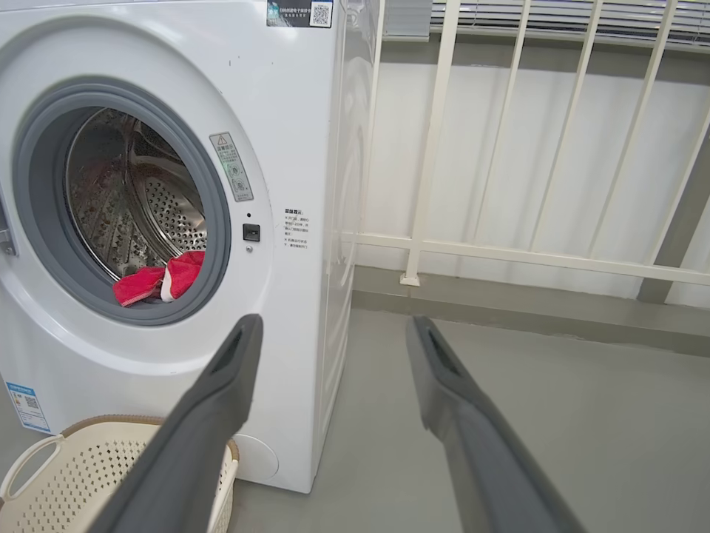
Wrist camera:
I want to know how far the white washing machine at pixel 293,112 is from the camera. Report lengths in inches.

15.4 in.

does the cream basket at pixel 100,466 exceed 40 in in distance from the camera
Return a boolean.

False

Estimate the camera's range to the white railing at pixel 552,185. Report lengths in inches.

50.0 in.

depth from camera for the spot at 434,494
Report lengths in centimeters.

64.0 cm.

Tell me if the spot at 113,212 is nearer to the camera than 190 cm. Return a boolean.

True

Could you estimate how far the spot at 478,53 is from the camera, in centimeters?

125.8 cm.

